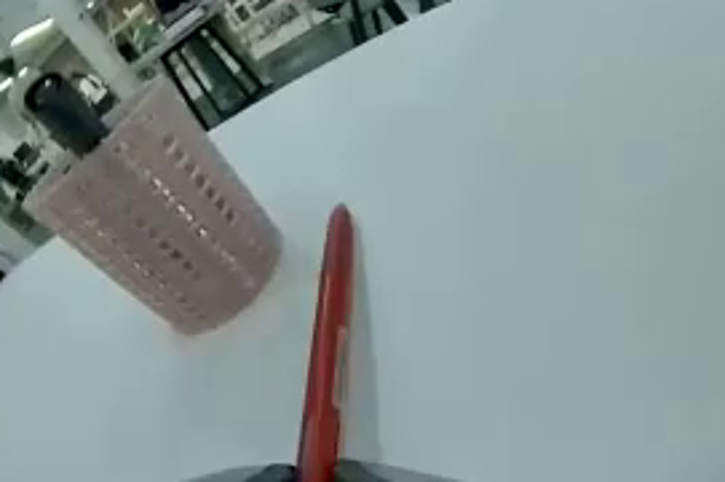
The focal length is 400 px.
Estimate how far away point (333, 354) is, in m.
0.14
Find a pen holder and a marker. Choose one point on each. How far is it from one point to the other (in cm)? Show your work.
Pen holder: pixel (167, 236), depth ≈ 16.3 cm
Marker: pixel (325, 349), depth ≈ 13.9 cm
Difference across the image ≈ 7.7 cm
Depth difference = 16.3 - 13.9 = 2.4 cm
Straight-line distance = √(difference across the image² + depth difference²) = √(7.7² + 2.4²) = 8.1 cm
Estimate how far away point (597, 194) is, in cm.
13.4
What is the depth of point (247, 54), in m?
3.05
